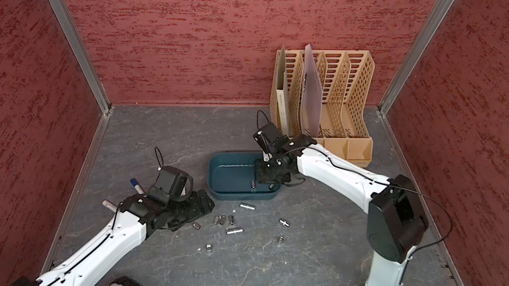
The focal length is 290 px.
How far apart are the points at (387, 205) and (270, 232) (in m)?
0.48
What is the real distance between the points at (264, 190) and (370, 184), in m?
0.50
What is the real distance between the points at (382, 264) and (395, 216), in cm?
14.2
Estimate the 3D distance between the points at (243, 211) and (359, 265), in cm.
36.6
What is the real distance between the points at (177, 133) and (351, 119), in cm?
70.0
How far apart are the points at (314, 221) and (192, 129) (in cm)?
56.6
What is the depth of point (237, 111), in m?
1.22
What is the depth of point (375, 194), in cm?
49.7
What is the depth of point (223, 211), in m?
0.94
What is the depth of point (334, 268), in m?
0.83
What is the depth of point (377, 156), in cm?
107.8
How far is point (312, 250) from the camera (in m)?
0.86
